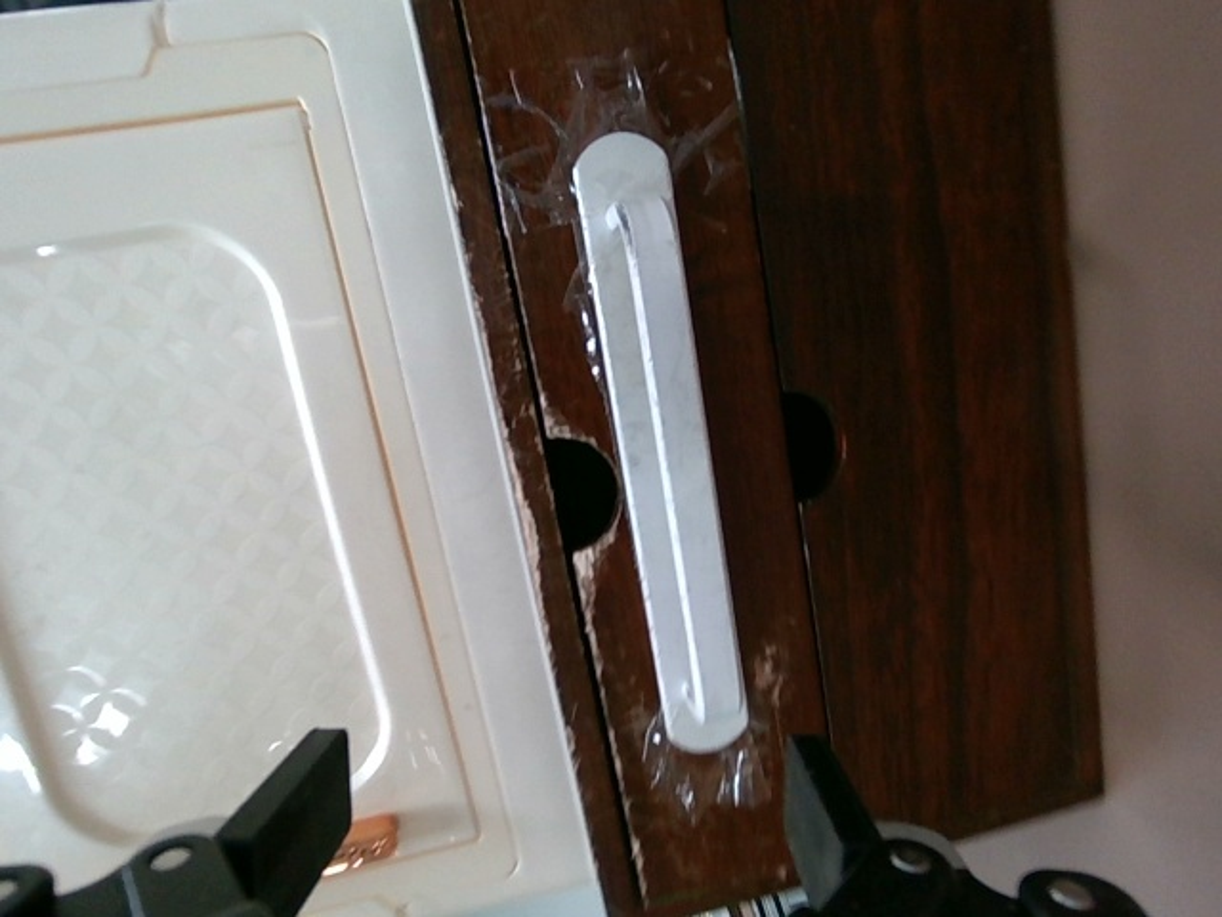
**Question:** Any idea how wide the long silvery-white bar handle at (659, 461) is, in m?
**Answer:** roughly 0.030 m

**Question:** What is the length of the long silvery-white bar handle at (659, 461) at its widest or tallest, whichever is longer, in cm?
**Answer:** roughly 21.6 cm

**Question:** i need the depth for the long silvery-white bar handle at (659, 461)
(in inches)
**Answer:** roughly 9.5 in

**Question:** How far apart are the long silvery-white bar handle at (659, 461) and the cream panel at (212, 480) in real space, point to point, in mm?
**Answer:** roughly 151 mm

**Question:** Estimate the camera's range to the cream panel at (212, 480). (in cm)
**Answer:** roughly 25.0 cm

